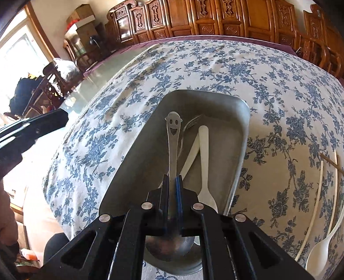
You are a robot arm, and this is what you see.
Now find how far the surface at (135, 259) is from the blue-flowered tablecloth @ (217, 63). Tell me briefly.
410 millimetres or so.
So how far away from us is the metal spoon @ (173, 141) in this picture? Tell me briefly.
That's 132 millimetres.
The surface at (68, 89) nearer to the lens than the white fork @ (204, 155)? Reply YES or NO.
NO.
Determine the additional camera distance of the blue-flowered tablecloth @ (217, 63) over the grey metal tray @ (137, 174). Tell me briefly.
151 millimetres behind.
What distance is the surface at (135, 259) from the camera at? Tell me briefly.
Depth: 39 millimetres.
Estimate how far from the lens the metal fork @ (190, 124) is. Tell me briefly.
Maybe 215 millimetres.
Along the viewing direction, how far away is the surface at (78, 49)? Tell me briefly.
Approximately 1173 millimetres.
